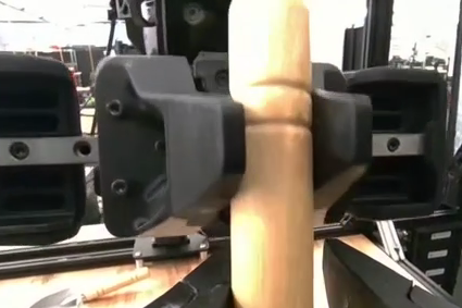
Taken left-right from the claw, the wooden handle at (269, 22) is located 0.7 cm to the left.
